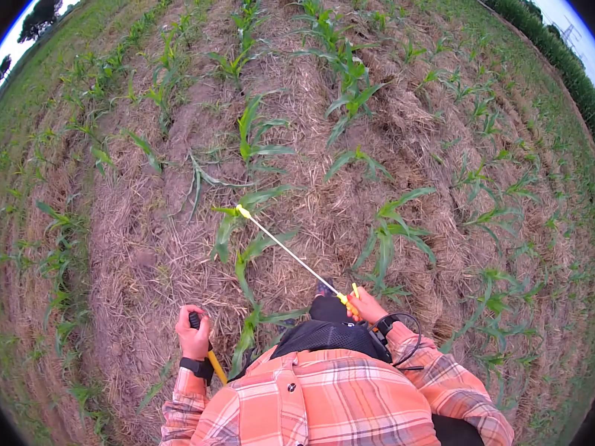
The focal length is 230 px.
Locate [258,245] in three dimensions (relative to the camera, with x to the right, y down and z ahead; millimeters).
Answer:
(-170, 98, 999)

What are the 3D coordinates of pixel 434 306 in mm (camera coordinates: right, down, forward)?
(787, 476, 1080)

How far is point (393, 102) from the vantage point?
140.0 cm

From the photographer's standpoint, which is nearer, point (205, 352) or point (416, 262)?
point (205, 352)

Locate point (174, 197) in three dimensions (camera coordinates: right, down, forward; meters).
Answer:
(-0.736, -0.155, 1.223)

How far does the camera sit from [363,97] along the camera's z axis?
1.08m

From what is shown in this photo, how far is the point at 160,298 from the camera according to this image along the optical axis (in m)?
1.09

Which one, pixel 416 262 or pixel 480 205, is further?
pixel 480 205

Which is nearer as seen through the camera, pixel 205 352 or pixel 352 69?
pixel 205 352

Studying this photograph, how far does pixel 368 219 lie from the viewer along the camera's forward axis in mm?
1334

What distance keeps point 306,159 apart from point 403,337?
4.035 ft

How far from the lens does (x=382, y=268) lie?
842mm

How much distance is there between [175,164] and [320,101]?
1.08 meters

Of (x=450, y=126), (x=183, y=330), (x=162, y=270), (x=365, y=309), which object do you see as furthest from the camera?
(x=450, y=126)

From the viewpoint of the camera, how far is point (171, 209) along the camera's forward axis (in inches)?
47.67

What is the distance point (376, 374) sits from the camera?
0.743 ft

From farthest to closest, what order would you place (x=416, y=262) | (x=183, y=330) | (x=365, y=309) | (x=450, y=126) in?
1. (x=450, y=126)
2. (x=416, y=262)
3. (x=365, y=309)
4. (x=183, y=330)

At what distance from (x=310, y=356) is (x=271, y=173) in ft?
3.57

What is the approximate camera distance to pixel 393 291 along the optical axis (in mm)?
1099

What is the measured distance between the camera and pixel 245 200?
0.93 metres

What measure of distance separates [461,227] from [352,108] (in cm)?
114.1

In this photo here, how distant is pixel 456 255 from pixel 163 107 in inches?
90.44

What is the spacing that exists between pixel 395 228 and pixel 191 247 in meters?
1.06
